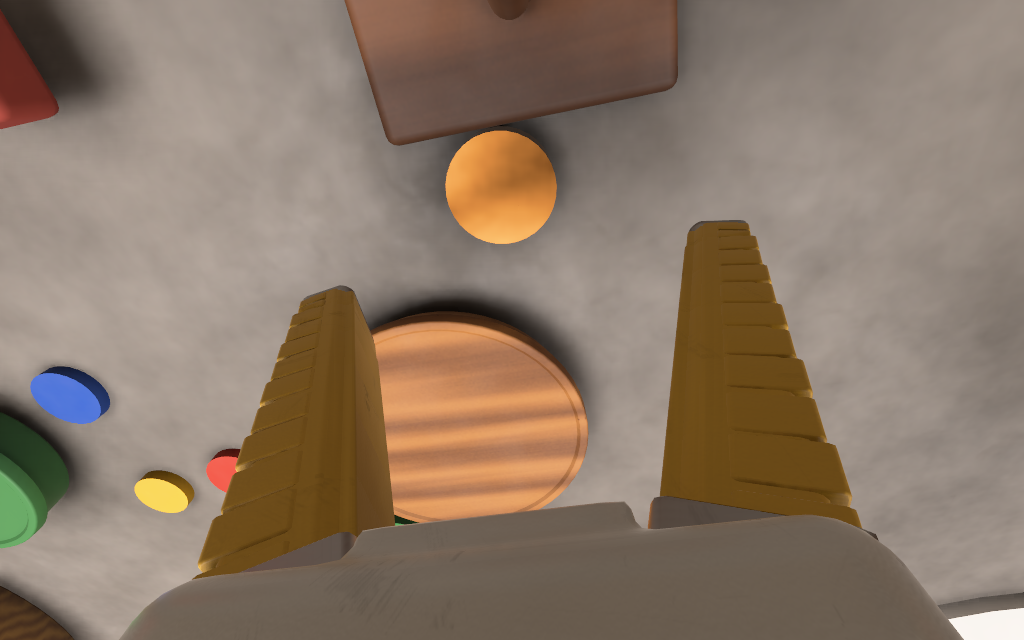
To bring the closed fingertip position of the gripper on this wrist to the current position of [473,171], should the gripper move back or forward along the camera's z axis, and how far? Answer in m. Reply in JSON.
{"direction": "forward", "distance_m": 0.042}

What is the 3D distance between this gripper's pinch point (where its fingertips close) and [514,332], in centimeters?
8.2

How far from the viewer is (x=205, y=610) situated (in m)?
0.048

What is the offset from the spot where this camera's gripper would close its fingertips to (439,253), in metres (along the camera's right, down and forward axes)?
(-0.044, -0.026, 0.084)

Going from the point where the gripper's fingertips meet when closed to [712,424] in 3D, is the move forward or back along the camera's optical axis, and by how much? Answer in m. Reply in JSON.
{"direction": "back", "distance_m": 0.096}

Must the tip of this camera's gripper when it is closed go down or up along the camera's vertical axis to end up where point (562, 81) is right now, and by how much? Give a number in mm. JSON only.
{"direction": "up", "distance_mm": 88}

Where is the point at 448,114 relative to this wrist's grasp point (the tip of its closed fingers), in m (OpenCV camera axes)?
(-0.031, -0.077, 0.023)

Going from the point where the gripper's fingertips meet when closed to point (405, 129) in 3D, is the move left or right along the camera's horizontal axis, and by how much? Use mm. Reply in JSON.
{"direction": "left", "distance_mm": 50}

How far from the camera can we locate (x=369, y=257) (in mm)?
254

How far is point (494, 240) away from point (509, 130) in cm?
5.3

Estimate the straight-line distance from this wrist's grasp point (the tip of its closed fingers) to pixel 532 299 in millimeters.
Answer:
97

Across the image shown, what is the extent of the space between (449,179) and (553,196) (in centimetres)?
5.1

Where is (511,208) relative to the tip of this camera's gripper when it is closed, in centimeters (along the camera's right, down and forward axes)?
(-0.3, -4.3, 5.0)

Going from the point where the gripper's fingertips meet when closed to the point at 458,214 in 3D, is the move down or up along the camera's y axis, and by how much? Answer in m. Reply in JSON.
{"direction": "up", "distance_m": 0.041}

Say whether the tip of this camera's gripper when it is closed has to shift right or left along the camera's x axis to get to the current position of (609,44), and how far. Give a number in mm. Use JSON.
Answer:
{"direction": "right", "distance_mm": 36}

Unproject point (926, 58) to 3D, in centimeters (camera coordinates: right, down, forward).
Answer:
(18.9, -11.9, 20.1)

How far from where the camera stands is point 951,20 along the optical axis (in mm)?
193

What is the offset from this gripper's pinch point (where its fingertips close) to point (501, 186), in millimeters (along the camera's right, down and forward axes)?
(-8, -53, 45)

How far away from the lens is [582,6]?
0.172 m

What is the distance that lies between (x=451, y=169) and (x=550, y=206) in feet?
0.167
